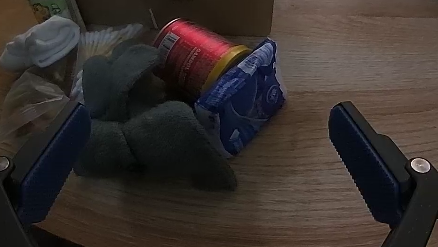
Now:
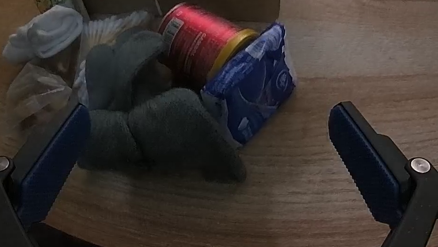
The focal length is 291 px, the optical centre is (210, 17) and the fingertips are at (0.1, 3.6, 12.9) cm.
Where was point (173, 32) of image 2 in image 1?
[169, 46]
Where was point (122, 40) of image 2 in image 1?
[118, 52]
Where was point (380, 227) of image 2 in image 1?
[365, 234]
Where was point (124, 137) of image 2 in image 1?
[118, 145]
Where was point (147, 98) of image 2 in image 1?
[142, 110]
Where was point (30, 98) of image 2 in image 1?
[27, 106]
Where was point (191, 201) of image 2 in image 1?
[182, 207]
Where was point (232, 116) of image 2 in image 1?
[224, 128]
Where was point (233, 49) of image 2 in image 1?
[226, 64]
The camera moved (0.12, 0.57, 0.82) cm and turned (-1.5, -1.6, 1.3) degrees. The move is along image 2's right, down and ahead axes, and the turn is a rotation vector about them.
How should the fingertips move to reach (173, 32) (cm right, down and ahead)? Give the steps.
In image 1: (169, 46)
Lens distortion: small
Without the rotation = (169, 46) rotated by (1.5, 1.6, -1.3) degrees = (178, 39)
Parallax in y = 39 - 32 = 7 px, too small to triangulate
Depth ~ 20.0 cm
Right of the camera = (x - centre x) * depth / focal length = (173 - 210) * 20.0 / 291 = -2.5 cm
Down from the camera = (y - centre y) * depth / focal length = (32 - 17) * 20.0 / 291 = 1.0 cm
Offset = (right, down, depth) - fingertips = (-2.5, 1.0, 20.0) - (0.1, 3.6, 12.9) = (-2.6, -2.6, 7.1) cm
Is that point where the fingertips would close? no
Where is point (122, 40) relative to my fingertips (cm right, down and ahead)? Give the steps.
In image 1: (118, 52)
Lens distortion: small
Without the rotation = (118, 52) rotated by (1.5, 1.6, -1.3) degrees = (128, 46)
Parallax in x = 128 - 122 = 6 px, too small to triangulate
Depth ~ 21.7 cm
Right of the camera ~ -6.8 cm
Down from the camera ~ 1.7 cm
Offset = (right, down, depth) - fingertips = (-6.8, 1.7, 21.7) - (0.1, 3.6, 12.9) = (-6.9, -1.9, 8.8) cm
Is that point where the fingertips would close? no
